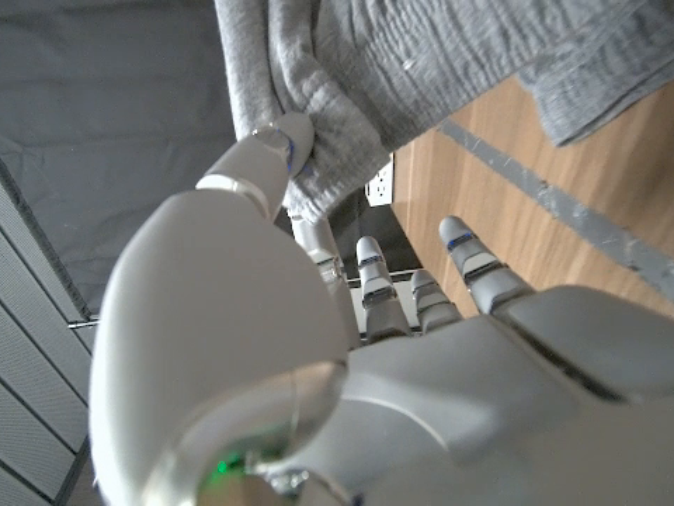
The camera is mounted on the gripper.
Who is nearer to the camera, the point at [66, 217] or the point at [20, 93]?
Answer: The point at [20, 93].
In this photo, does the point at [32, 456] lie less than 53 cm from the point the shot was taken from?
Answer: No.
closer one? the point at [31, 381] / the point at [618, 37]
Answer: The point at [618, 37].
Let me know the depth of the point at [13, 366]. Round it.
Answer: About 108 cm.
